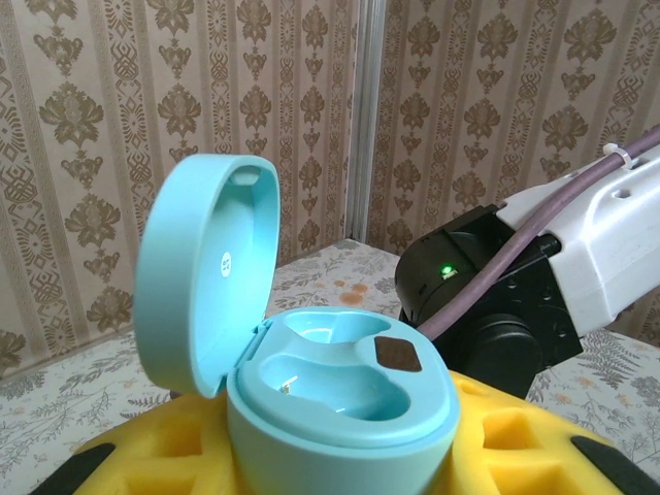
Measured from the camera, the green light at pixel [446, 272] is 0.184m away.
The distance between the lens and the small white round sticker at pixel [225, 263] is 0.088m.
The z-distance from the camera to the spot at pixel [594, 156] is 0.640m.
The depth of the spot at pixel [517, 270] is 0.165m.
The additional distance from the camera to the spot at pixel [283, 142], beyond the charging case at pixel [340, 396], is 0.684m.
